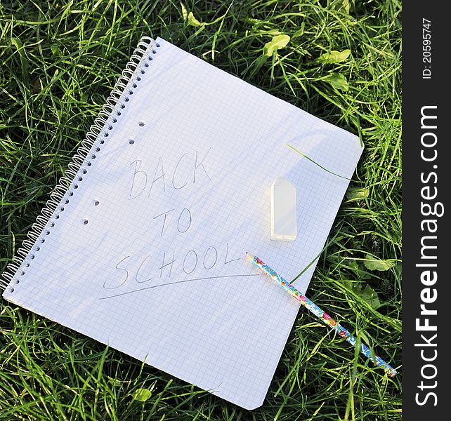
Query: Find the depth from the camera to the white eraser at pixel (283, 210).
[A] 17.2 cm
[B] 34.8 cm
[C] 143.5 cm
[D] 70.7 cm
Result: D
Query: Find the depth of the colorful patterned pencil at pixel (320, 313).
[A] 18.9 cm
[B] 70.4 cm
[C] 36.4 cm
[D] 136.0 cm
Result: B
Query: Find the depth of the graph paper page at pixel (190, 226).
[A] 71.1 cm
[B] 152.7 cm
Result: A
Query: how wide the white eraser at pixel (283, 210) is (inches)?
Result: 0.9 in
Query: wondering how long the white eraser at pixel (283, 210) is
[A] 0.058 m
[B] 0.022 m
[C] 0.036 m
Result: A
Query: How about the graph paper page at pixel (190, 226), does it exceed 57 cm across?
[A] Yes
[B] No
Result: B
